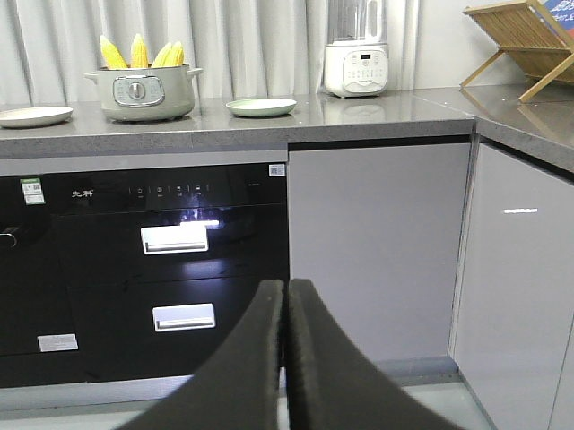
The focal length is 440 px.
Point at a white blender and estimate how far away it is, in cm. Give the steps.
Pixel: (357, 48)
Edge pixels: (326, 48), (387, 48)
Span in pixels = 387 - 326 = 61 px
Real span ≈ 19.7 cm
Depth = focal length * real span / span in pixels = 440 * 19.7 / 61 = 142.1 cm
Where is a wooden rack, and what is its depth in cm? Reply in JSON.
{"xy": [525, 30], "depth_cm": 130.2}
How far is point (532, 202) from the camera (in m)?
0.89
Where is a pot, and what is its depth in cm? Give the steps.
Pixel: (134, 94)
Edge pixels: (98, 95), (192, 91)
Span in pixels = sqrt((192 - 98)^2 + (95 - 91)^2) = 94 px
Real span ≈ 24.3 cm
Depth = focal length * real span / span in pixels = 440 * 24.3 / 94 = 113.7 cm
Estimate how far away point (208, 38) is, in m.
1.53
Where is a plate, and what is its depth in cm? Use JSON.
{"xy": [45, 116], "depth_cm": 112.9}
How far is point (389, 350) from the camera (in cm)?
133.0
